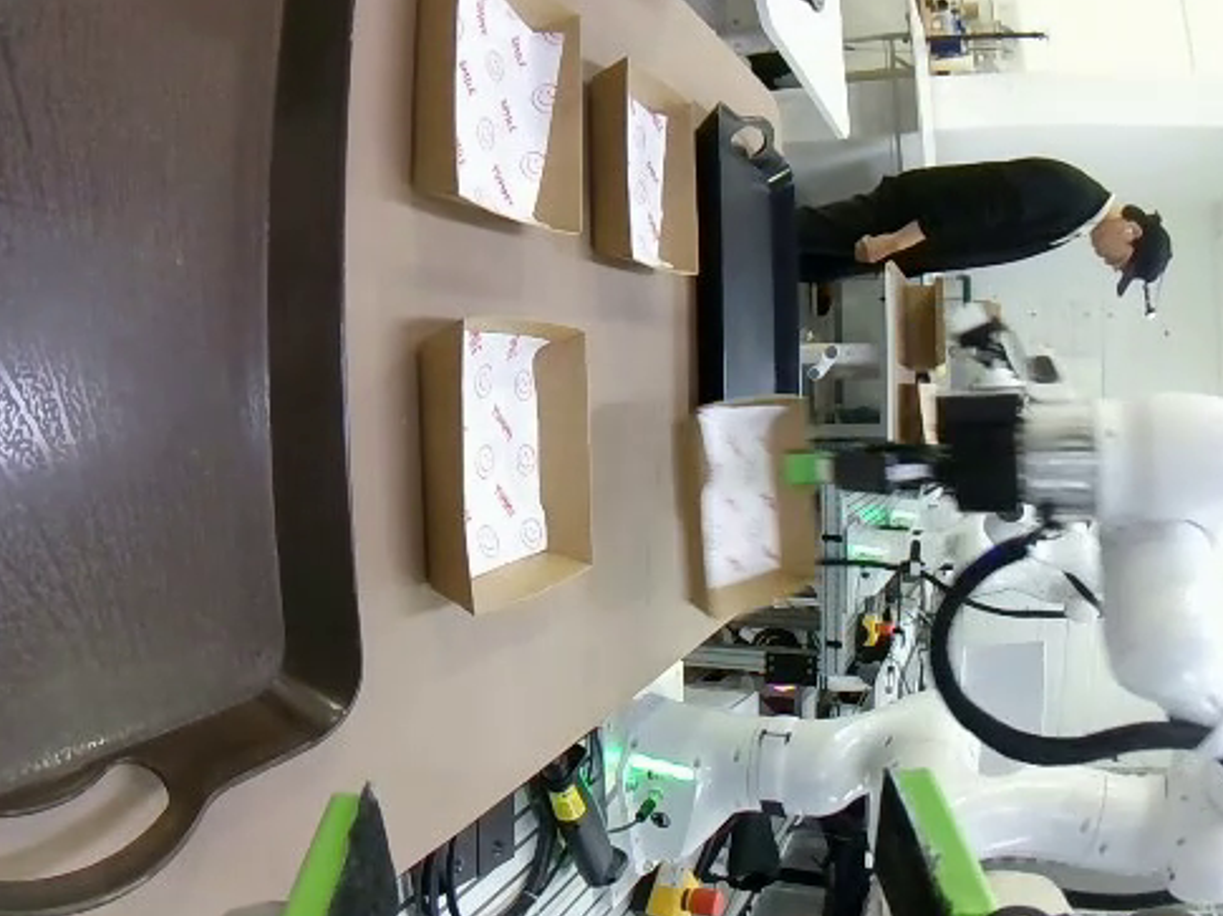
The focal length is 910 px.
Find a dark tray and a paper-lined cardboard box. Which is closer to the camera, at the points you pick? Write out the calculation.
Dark tray: at (109, 548), depth ≈ 26.4 cm
Paper-lined cardboard box: at (452, 483), depth ≈ 43.2 cm
Compare the depths: 26.4 < 43.2
Closer to the camera: dark tray
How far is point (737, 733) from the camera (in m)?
1.00
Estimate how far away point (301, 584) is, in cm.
34.4
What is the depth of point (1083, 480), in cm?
57.9
